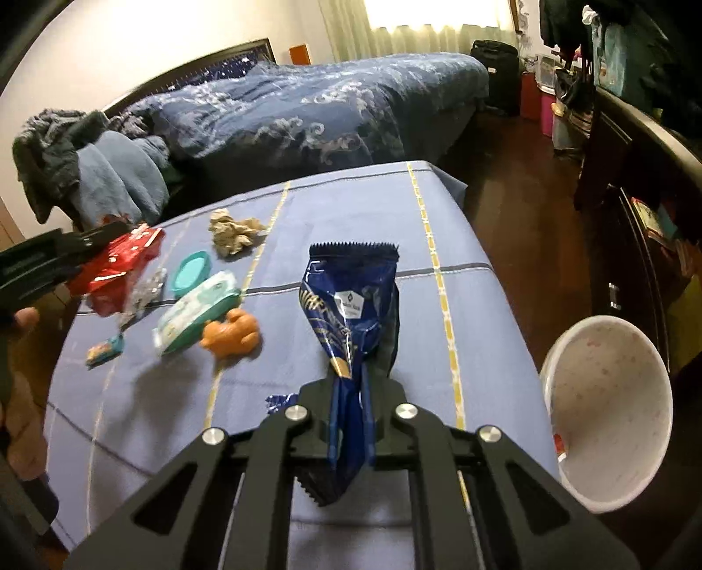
sensor-to-blue snack bag at column 351, row 298 distance:
12.2cm
further back: the point at column 411, row 317 or the teal lid at column 191, row 270:
The teal lid at column 191, row 270
depth at the wipes pack at column 198, row 311:
19.2cm
